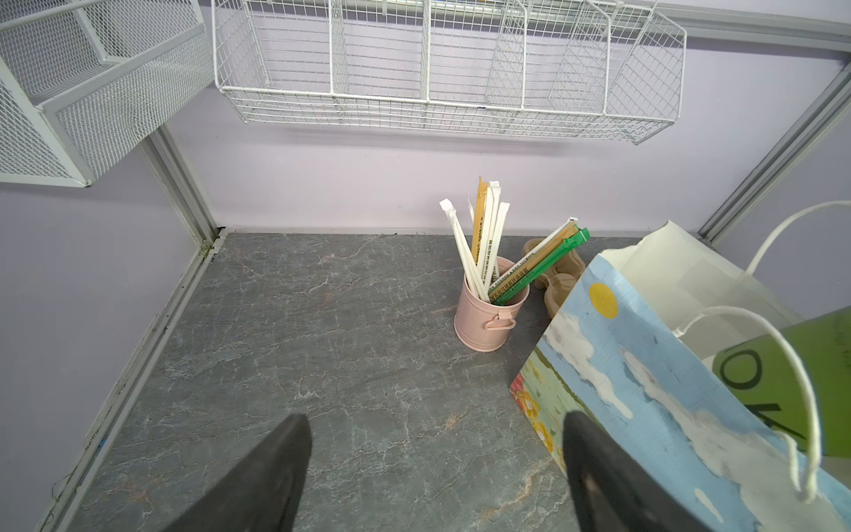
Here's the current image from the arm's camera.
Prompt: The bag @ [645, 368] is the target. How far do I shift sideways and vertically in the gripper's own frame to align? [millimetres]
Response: 177 millimetres right, then 94 millimetres down

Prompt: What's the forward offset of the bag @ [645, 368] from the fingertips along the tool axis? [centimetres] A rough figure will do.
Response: 12 centimetres

